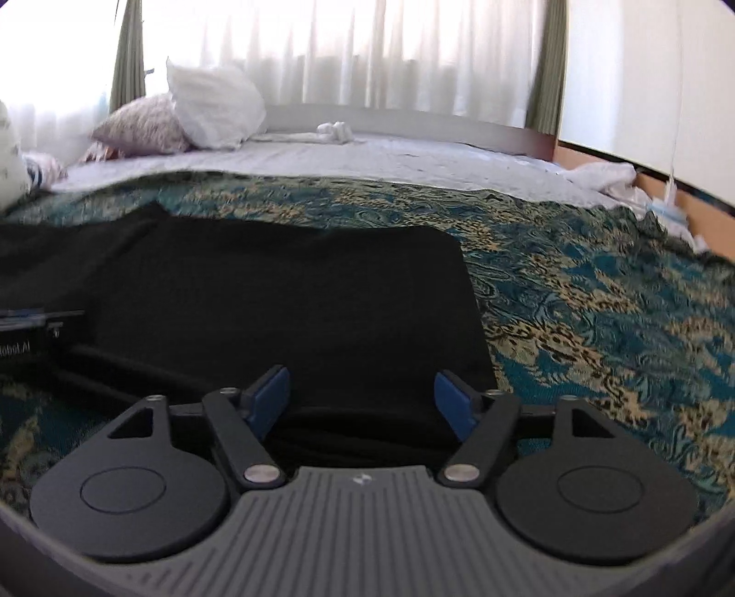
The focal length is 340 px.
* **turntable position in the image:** turntable not found
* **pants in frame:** YES
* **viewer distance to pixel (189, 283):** 222 millimeters
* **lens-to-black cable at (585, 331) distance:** no black cable in view
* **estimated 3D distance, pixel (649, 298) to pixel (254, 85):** 1619 millimeters
